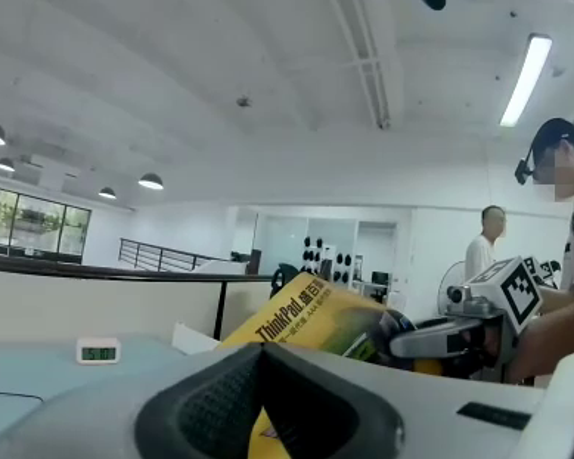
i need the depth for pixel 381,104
2809 mm.

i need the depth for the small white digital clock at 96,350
479 mm.

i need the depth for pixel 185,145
4463 mm.

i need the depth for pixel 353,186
3439 mm.

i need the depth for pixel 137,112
3368 mm.

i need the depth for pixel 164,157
4944 mm.

